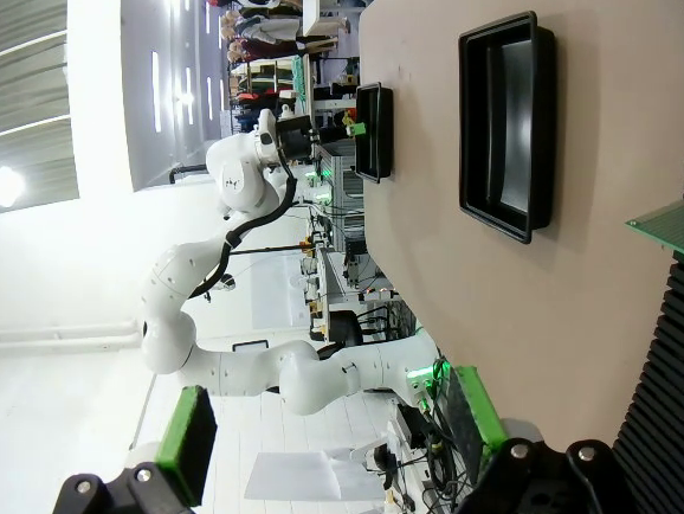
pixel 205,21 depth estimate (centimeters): 672.0
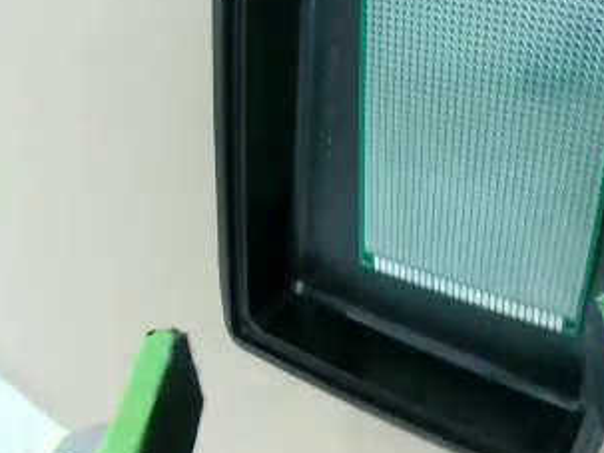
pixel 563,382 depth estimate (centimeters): 22.3
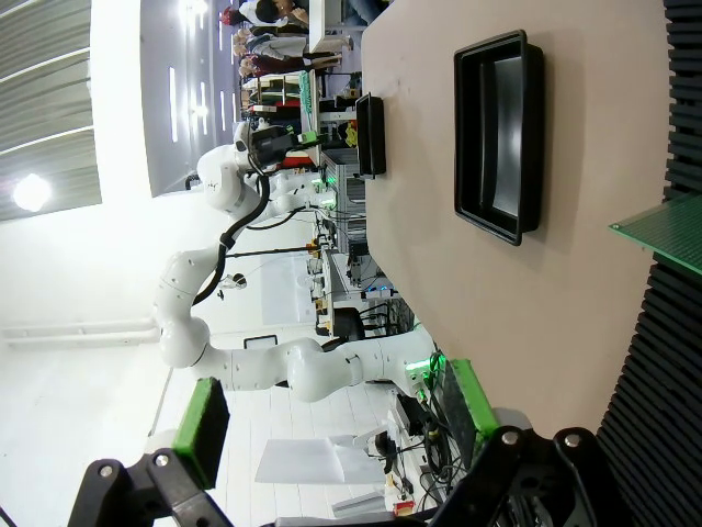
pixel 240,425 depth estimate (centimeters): 344.6
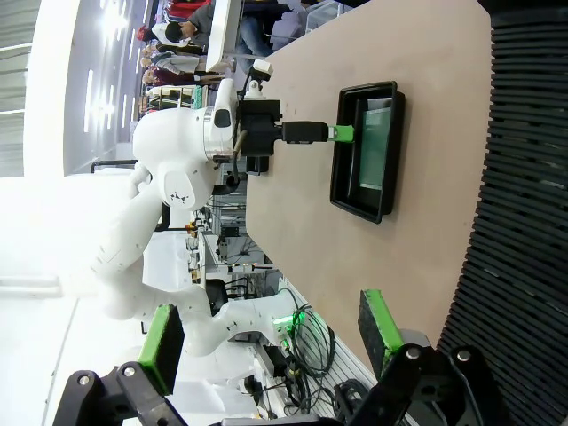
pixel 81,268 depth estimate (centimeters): 417.7
